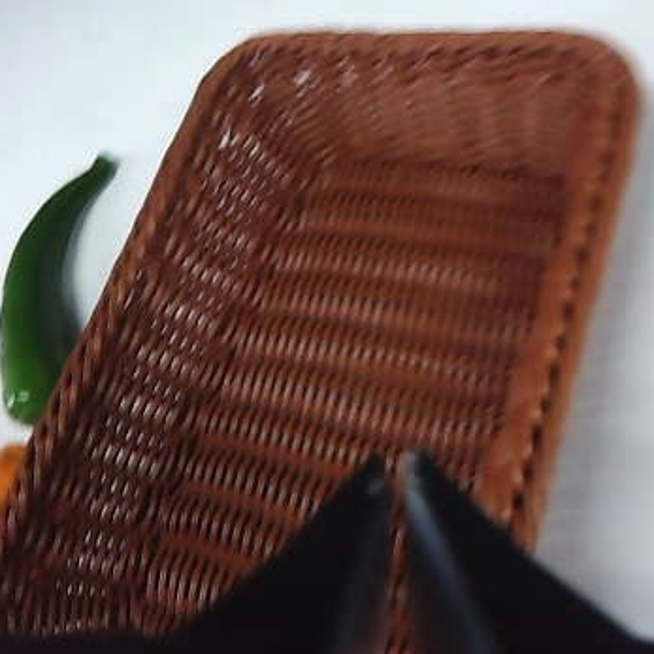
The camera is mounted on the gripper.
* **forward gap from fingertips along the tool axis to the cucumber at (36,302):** 28.4 centimeters
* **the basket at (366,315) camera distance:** 35.9 centimeters
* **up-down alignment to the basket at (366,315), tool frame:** down 6.0 centimeters
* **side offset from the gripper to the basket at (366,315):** left 1.4 centimeters
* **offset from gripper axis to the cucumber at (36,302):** left 17.7 centimeters, then down 7.4 centimeters
